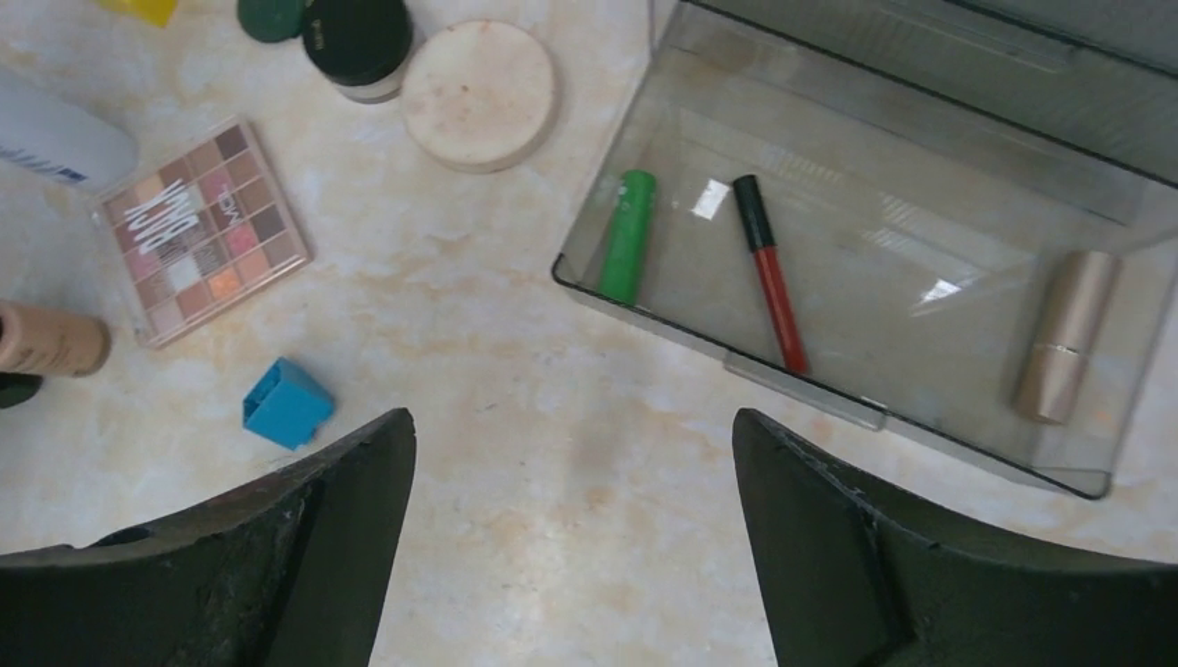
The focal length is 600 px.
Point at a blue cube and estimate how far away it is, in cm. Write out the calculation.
Position in the image: (288, 402)
Edges: (262, 436), (312, 378)
Size in the image = sqrt((312 - 262)^2 + (436 - 378)^2) = 77 px
True size: about 3.7 cm
Distance from the camera = focal length * true size / size in the image = 600 * 3.7 / 77 = 28.8 cm
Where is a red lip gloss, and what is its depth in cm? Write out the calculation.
Position in the image: (750, 204)
Edges: (742, 176), (799, 372)
Size in the image = sqrt((799 - 742)^2 + (372 - 176)^2) = 204 px
True size: about 10.0 cm
Distance from the camera = focal length * true size / size in the image = 600 * 10.0 / 204 = 29.4 cm
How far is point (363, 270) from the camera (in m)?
0.334
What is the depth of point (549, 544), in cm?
30.0
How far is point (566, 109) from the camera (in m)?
0.335
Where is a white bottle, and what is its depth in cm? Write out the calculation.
Position in the image: (59, 142)
Edges: (37, 172), (73, 106)
Size in the image = sqrt((73 - 37)^2 + (172 - 106)^2) = 75 px
True size: about 4.1 cm
Distance from the camera = focal length * true size / size in the image = 600 * 4.1 / 75 = 32.8 cm
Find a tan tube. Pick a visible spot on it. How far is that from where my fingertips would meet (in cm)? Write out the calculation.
Where the fingertips would meet: at (573, 420), depth: about 14.9 cm
Tan tube: at (1081, 285), depth: about 26.9 cm
Forward = object depth - fingertip depth = 26.9 - 14.9 = 12.0 cm
Right of the fingertips: about 22.7 cm
Down from the fingertips: about -4.4 cm
Total distance = sqrt(forward^2 + right^2 + down^2) = sqrt(12.0^2 + 22.7^2 + (-4.4)^2) = 26.1 cm
